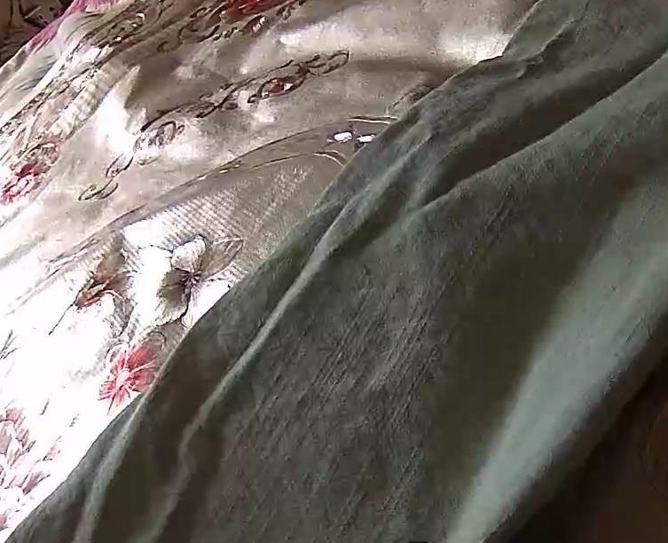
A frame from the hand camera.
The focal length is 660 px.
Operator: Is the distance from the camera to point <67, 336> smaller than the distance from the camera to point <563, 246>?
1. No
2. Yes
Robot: 1. No
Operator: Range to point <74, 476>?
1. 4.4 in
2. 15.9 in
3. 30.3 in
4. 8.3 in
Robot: 4. 8.3 in
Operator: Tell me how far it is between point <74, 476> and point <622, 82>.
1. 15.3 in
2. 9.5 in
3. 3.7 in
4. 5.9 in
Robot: 2. 9.5 in
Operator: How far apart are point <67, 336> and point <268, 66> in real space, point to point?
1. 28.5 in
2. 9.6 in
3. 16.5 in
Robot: 2. 9.6 in
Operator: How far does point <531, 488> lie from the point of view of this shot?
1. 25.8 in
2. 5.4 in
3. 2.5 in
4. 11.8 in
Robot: 2. 5.4 in
